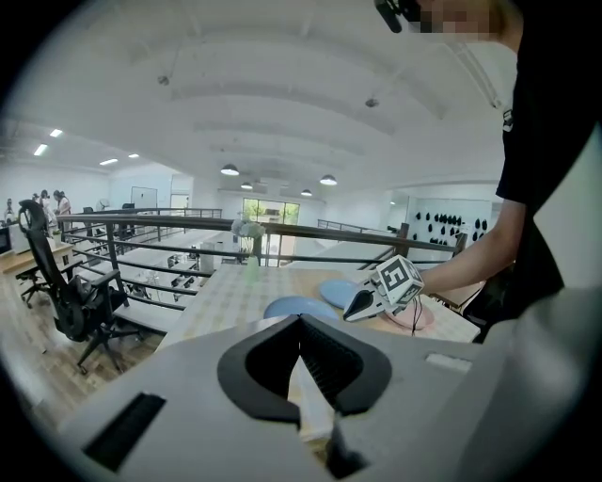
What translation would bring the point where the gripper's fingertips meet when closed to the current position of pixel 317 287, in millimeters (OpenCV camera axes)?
(80, 167, 586)

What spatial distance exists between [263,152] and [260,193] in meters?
1.820

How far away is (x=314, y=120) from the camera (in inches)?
110.27

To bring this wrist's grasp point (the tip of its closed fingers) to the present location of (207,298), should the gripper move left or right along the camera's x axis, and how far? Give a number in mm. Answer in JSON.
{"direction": "left", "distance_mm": 359}

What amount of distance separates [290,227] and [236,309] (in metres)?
0.625

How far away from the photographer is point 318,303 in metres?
0.514

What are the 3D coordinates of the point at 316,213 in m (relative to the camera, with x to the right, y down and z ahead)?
(0.706, -1.295, 5.954)

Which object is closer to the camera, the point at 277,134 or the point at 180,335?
the point at 180,335

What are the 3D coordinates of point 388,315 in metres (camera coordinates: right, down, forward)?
(0.360, 0.292, 0.487)

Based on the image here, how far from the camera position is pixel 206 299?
46.2 cm

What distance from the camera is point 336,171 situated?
4753 millimetres

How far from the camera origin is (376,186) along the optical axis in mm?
3590

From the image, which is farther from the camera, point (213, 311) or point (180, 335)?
point (213, 311)

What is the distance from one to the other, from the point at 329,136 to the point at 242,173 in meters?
3.368

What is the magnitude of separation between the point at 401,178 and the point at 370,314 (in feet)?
12.516

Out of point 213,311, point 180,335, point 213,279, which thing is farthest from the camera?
point 213,279

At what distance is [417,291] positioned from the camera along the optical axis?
23.7 centimetres

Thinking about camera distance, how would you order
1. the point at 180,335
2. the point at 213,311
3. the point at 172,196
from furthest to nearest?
the point at 172,196 → the point at 213,311 → the point at 180,335

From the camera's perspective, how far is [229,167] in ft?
11.608

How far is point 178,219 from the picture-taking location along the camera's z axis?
77.3 centimetres

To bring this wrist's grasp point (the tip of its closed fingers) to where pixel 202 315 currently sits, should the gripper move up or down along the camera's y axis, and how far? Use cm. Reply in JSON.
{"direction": "down", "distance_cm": 17.9}

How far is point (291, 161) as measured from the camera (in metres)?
4.546

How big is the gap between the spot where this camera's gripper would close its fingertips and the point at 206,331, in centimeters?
39.8

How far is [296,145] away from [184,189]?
13.568 ft

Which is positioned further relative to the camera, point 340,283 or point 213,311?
point 340,283

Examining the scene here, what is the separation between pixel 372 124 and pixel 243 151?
371.7 cm

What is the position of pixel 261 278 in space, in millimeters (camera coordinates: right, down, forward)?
(-202, 179, 716)
